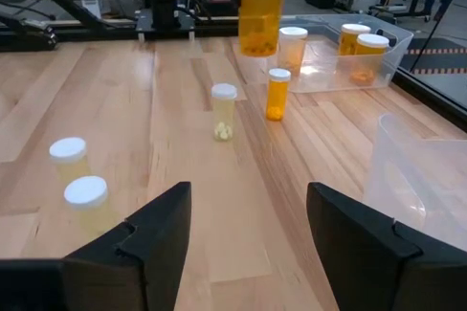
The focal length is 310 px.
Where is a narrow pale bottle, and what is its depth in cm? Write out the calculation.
Position in the image: (223, 110)
Endpoints: (223, 83), (223, 140)
Span in pixels = 140 - 83 = 57 px
Real span: about 6.7 cm
Depth = focal length * real span / span in pixels = 310 * 6.7 / 57 = 36.4 cm
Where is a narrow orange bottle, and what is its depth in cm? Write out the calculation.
Position in the image: (277, 95)
Endpoints: (276, 121), (279, 68)
Span in pixels = sqrt((279 - 276)^2 + (121 - 68)^2) = 53 px
Real span: about 6.8 cm
Depth = focal length * real span / span in pixels = 310 * 6.8 / 53 = 39.8 cm
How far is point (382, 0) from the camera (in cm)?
436.4
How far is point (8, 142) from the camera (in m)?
0.36
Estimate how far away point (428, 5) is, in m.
4.24
